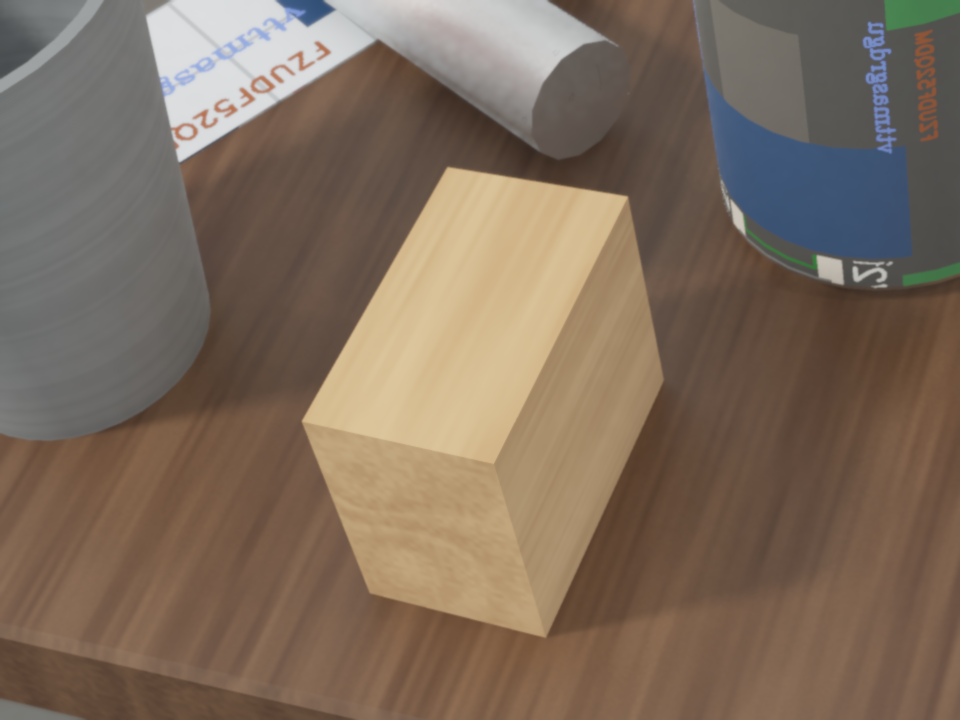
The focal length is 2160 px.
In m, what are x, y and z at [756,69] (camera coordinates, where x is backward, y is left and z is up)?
(-0.379, -0.048, 0.051)

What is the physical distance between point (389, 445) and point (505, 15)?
131mm

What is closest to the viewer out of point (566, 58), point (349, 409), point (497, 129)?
point (349, 409)

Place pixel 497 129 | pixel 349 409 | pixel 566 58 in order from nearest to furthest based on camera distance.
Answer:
pixel 349 409 → pixel 566 58 → pixel 497 129

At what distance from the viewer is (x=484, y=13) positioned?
44.7cm

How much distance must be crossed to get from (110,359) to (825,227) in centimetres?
13.7

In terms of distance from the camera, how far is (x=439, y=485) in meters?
0.351

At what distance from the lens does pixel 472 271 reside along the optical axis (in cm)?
36.8

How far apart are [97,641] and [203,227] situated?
0.343ft

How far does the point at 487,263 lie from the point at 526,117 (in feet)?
0.254

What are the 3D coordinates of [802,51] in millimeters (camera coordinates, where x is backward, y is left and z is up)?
(-368, -55, 52)

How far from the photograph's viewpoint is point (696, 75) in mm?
463

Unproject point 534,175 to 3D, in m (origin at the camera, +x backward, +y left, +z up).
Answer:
(-0.452, -0.011, 0.039)

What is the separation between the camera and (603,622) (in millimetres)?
375

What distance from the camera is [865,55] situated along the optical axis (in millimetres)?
364

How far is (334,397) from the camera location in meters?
0.355

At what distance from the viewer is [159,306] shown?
41.5 centimetres

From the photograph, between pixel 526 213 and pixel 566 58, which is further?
pixel 566 58

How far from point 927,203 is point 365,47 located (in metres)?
0.152

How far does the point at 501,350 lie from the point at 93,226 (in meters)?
0.083

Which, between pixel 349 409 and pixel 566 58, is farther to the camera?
pixel 566 58

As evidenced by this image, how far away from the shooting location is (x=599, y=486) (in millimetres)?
386
